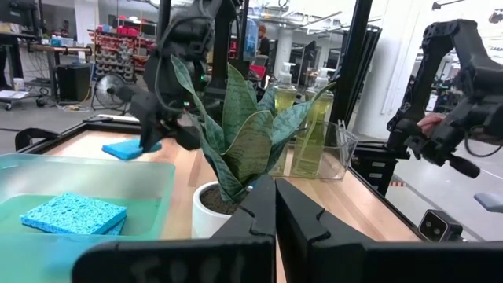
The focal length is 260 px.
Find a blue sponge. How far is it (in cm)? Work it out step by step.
Location: (74, 213)
Opposite edges: (28, 212), (126, 215)
Size in pixels = √((126 − 28)² + (215 − 212)²) = 98 px
Physical size ≈ 11.2 cm
Distance = focal length × physical size / size in pixels = 260 × 11.2 / 98 = 29.7 cm
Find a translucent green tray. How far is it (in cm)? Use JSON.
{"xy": [131, 184], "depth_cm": 36.9}
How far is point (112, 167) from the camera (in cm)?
37.0
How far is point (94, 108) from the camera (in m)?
2.911
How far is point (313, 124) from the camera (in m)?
0.529
